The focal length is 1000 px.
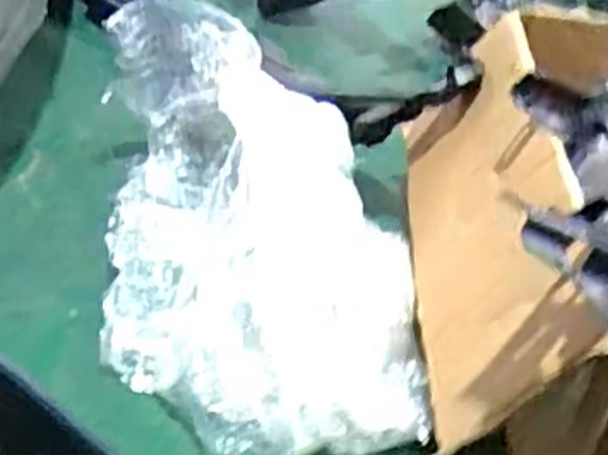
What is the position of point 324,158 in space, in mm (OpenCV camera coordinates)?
(25, -86, 1243)

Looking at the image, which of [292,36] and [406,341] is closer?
[406,341]

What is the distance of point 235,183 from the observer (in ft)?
3.844

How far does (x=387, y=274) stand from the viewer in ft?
3.563

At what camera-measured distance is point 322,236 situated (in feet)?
3.787

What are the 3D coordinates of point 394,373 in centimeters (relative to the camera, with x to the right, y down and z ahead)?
(9.5, 15.5, 106.7)

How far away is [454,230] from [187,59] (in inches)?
18.23

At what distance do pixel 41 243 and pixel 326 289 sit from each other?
436 millimetres

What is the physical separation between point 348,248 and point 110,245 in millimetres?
319

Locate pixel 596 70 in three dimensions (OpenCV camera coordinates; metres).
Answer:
(0.410, -0.220, 1.443)

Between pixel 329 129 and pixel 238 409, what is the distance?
401 millimetres

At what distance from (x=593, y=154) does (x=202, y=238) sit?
1.535 feet

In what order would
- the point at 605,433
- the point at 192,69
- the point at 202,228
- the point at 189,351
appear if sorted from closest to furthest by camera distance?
the point at 605,433
the point at 189,351
the point at 202,228
the point at 192,69

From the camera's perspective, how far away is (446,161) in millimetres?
1269

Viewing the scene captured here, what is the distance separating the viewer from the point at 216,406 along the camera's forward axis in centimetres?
103.7

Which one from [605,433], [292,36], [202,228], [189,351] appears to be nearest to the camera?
[605,433]

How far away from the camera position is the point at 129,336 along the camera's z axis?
115.7cm

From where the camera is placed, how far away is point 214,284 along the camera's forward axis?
1180 mm

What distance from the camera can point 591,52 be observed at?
1.415 meters

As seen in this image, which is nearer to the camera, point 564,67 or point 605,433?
point 605,433

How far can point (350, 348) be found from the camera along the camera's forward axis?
1081 mm

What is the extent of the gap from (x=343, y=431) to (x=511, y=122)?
1.281 ft

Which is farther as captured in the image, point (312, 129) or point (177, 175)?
point (177, 175)
